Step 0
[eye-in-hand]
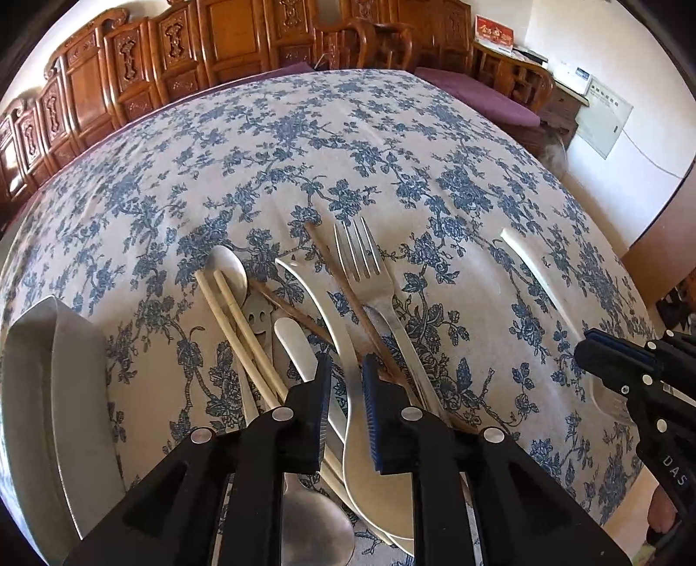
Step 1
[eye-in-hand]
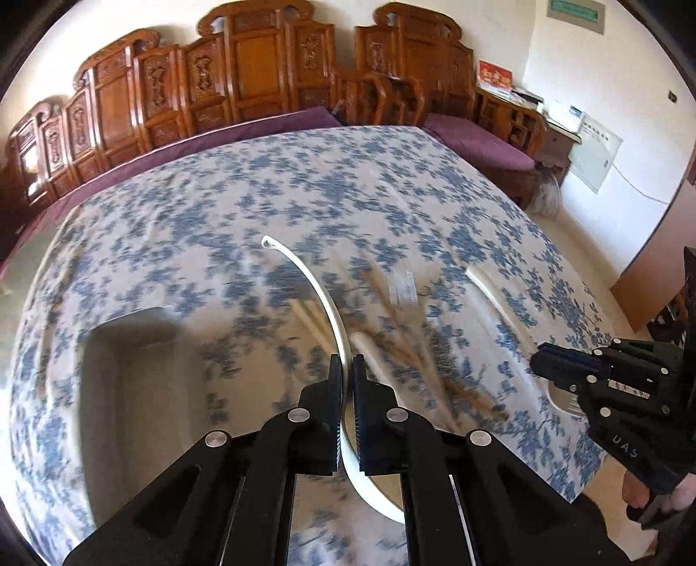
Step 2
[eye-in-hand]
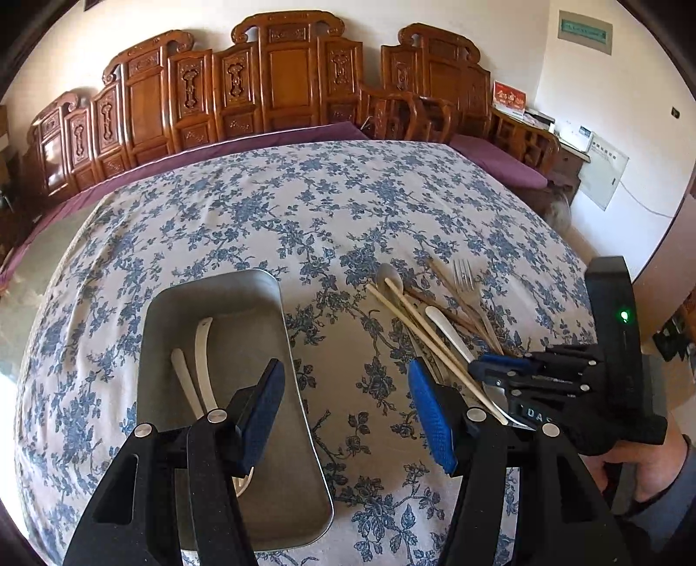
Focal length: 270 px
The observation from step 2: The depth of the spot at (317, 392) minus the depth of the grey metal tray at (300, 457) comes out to 3.6cm.
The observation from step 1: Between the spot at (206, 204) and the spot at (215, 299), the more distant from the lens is the spot at (206, 204).
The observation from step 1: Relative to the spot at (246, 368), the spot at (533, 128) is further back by 62.7cm.
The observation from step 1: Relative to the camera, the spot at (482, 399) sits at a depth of 20.7cm.
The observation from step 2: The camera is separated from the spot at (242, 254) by 31.0cm.
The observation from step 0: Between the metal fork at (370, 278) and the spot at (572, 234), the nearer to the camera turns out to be the metal fork at (370, 278).
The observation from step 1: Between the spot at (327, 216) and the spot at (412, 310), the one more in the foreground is the spot at (412, 310).
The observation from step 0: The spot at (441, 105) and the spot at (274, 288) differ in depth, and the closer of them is the spot at (274, 288).
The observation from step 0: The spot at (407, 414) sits 7.5cm from the camera.
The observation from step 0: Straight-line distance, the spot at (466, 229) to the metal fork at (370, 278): 9.4cm.
